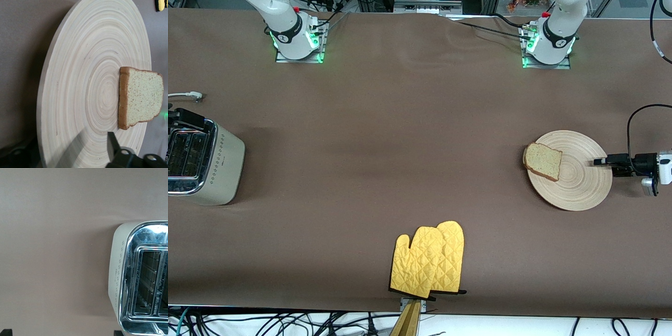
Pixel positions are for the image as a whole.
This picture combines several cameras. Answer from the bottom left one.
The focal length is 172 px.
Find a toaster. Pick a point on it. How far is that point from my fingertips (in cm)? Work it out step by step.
Where the fingertips would meet: at (64, 334), depth ≈ 16.4 cm
Toaster: at (159, 279), depth ≈ 35.0 cm
Forward = object depth − fingertip depth = 35.0 − 16.4 = 18.6 cm
Right of the fingertips ≈ 18.2 cm
Down from the fingertips ≈ -4.3 cm
Straight-line distance = √(forward² + right² + down²) = √(18.6² + 18.2² + (-4.3)²) = 26.4 cm
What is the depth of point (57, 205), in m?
0.482
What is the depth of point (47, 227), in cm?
49.8
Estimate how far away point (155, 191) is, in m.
0.466
